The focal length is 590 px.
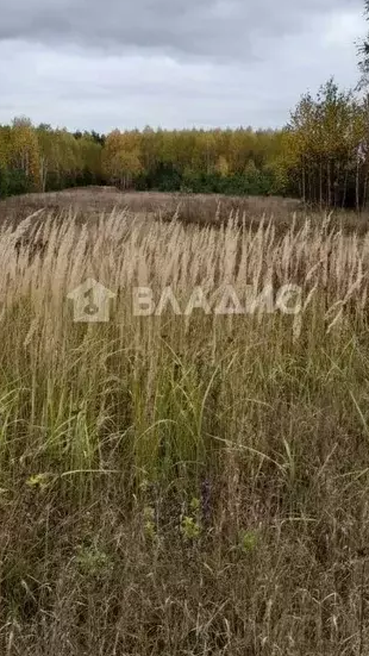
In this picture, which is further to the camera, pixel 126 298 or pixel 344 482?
pixel 126 298

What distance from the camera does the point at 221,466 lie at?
7.59ft

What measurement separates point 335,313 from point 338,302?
0.33 m

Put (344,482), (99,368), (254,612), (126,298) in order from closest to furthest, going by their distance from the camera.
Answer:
(254,612), (344,482), (99,368), (126,298)

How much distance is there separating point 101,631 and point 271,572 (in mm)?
472

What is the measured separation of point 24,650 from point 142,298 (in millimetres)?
1816

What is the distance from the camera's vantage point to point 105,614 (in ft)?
5.06

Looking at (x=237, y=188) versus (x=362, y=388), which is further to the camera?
(x=237, y=188)

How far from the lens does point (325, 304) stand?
3.68m

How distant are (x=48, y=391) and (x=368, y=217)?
14.3m

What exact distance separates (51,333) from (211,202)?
17296 millimetres

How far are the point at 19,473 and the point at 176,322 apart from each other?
3.89ft

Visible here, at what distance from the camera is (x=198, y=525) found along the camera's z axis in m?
1.81

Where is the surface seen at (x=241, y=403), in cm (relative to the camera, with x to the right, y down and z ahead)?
(24, 32, 252)

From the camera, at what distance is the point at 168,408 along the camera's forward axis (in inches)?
101

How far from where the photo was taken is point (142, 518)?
75.1 inches

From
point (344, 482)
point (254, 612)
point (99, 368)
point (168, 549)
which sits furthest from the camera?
point (99, 368)

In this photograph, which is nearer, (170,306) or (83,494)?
(83,494)

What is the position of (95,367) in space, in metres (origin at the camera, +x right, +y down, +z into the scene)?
(-0.40, 0.17, 2.64)

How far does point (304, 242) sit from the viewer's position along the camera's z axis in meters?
3.84

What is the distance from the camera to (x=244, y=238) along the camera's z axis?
12.7 ft

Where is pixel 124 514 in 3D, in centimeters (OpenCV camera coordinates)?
(-20, 61, 196)

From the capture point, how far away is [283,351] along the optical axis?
10.4 feet
